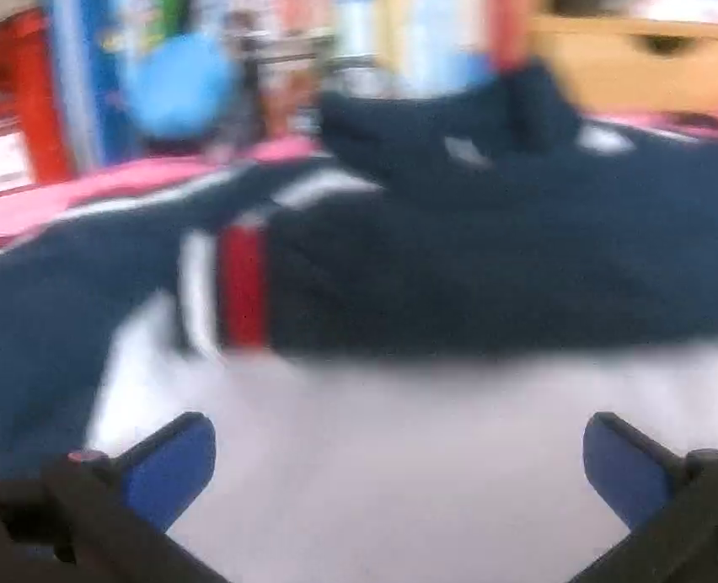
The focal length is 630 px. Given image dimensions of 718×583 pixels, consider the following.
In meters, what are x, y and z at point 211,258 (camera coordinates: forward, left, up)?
(0.261, 0.062, 0.014)

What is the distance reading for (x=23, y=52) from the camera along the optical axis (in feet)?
1.246

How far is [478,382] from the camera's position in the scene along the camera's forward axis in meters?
0.222

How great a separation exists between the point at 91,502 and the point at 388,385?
0.155m

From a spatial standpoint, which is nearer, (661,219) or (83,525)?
(83,525)

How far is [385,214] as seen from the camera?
0.994ft

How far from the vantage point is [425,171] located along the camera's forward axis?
36.8 centimetres

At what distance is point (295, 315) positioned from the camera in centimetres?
24.6

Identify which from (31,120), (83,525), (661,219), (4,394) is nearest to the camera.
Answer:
(83,525)

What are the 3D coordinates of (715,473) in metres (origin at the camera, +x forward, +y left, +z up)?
(0.083, -0.055, -0.029)

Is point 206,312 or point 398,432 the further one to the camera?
point 206,312

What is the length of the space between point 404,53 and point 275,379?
0.352 meters

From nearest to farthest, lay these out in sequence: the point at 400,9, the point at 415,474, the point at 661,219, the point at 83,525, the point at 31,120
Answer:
1. the point at 83,525
2. the point at 415,474
3. the point at 661,219
4. the point at 31,120
5. the point at 400,9

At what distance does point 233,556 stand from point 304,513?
26 millimetres

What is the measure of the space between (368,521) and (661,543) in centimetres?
12.1

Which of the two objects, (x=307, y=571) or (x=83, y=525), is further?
(x=307, y=571)

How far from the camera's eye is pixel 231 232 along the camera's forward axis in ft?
0.903

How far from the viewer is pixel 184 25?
0.422 metres

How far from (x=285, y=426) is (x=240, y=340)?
0.161 feet

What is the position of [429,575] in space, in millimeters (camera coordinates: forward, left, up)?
(162, -18, -79)

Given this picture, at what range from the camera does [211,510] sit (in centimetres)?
18.4

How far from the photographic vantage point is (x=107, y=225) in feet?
1.117

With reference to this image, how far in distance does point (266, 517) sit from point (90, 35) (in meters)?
0.376
